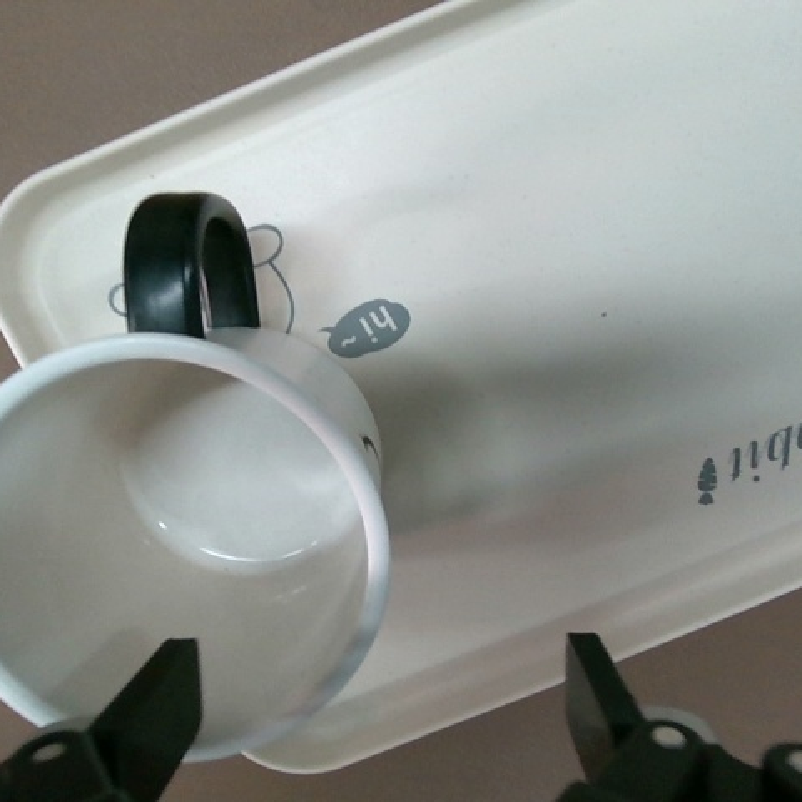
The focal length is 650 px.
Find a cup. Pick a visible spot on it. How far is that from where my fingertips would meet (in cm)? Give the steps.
Where the fingertips would meet: at (385, 653), depth ≈ 16.4 cm
Cup: at (171, 480), depth ≈ 21.3 cm
Forward = object depth - fingertip depth = 21.3 - 16.4 = 4.9 cm
Right of the fingertips ≈ -7.4 cm
Down from the fingertips ≈ -3.9 cm
Total distance = √(forward² + right² + down²) = √(4.9² + (-7.4)² + (-3.9)²) = 9.7 cm
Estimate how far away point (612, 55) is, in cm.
20.2
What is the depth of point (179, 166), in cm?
20.1
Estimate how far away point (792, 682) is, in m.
0.25
